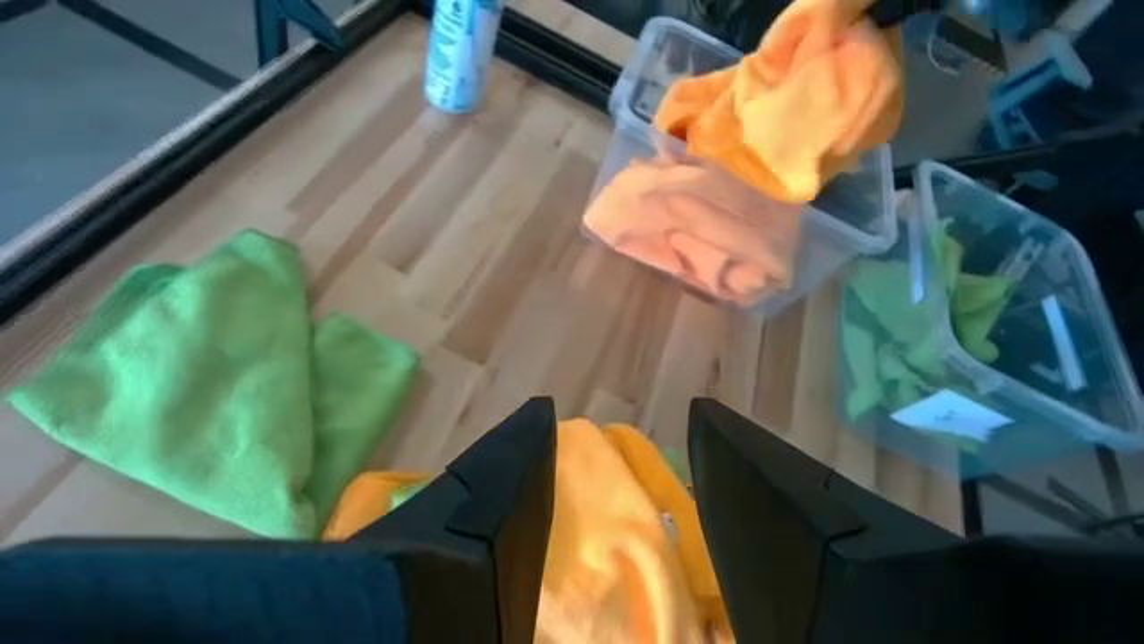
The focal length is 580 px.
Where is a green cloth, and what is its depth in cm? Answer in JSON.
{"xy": [227, 401], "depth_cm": 35.0}
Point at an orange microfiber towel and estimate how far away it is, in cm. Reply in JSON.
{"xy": [783, 115], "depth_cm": 41.7}
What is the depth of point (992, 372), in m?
0.406
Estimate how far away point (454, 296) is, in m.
0.477
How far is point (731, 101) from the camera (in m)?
0.449
